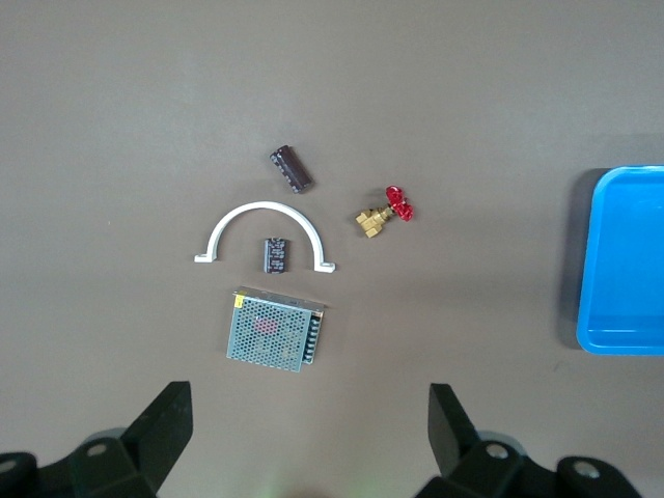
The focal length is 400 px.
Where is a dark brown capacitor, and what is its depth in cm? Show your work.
Position in the image: (284, 158)
Edge pixels: (278, 149), (305, 188)
Size in the image = sqrt((305 - 278)^2 + (188 - 149)^2) = 47 px
True size ≈ 6.4 cm
Depth = focal length * true size / size in the image = 400 * 6.4 / 47 = 54.5 cm
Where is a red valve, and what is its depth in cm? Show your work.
Position in the image: (402, 208)
Edge pixels: (390, 187), (409, 220)
Size in the image = sqrt((409 - 390)^2 + (220 - 187)^2) = 38 px
True size ≈ 5.0 cm
Depth = focal length * true size / size in the image = 400 * 5.0 / 38 = 52.6 cm
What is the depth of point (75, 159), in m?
0.571
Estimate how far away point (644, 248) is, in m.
0.561
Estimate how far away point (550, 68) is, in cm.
52.3
